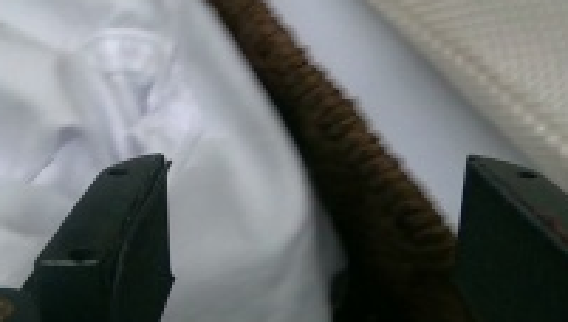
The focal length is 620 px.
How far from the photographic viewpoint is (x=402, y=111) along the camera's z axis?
258 mm

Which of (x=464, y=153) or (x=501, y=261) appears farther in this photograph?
(x=464, y=153)

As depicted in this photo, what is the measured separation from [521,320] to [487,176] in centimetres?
2.4

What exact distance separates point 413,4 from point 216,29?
0.359ft

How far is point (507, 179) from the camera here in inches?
3.83

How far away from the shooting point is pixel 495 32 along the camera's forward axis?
0.239 m

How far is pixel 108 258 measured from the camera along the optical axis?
73 mm

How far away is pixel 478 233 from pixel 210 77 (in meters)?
0.114

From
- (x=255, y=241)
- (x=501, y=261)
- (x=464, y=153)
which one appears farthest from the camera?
(x=464, y=153)

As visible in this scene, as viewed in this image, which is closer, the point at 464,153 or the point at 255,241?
the point at 255,241

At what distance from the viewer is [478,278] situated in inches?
3.95

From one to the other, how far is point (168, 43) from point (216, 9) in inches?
0.79

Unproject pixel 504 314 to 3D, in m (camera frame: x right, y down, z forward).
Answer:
(0.032, 0.023, 0.092)

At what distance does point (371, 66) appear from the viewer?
0.267m

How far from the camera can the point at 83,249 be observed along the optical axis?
0.245 feet

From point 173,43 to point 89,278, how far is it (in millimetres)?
139

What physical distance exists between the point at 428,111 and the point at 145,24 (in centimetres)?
12.1

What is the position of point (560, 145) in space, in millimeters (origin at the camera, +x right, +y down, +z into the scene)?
(92, -5, 208)

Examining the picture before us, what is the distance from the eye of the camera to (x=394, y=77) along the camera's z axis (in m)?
0.264

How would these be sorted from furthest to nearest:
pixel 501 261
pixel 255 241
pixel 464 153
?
pixel 464 153 → pixel 255 241 → pixel 501 261

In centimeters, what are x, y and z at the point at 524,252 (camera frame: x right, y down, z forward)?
(3.3, 1.3, 8.7)

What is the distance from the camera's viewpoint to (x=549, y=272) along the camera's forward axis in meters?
0.081
